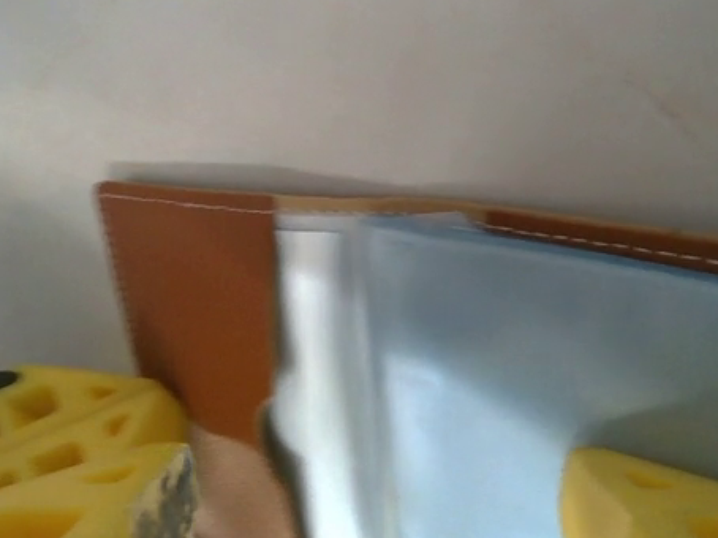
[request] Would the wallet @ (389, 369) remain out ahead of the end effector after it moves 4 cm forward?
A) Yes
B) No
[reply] B)
